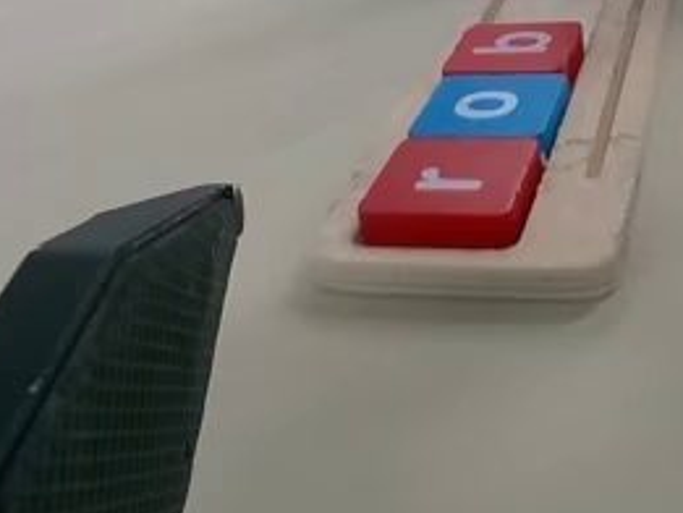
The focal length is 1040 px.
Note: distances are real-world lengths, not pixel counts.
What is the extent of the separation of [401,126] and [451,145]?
2.5 centimetres

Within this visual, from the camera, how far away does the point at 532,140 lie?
203 mm

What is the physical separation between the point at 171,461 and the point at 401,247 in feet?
0.366

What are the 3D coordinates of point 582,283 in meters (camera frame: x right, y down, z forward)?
(0.042, 0.005, 0.175)

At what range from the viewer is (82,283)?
75mm

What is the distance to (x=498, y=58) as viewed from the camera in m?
0.240

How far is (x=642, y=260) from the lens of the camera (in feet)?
0.600

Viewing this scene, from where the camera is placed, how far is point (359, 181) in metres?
0.212

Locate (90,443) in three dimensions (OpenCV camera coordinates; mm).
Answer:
(-16, 12, 72)

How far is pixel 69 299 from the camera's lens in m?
0.074

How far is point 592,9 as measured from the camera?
270mm

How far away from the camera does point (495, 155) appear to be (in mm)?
201

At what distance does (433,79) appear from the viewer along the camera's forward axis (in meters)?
0.253

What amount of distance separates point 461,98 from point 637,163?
0.046 metres

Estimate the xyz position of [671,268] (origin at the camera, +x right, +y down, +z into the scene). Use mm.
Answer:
(59, 2, 180)
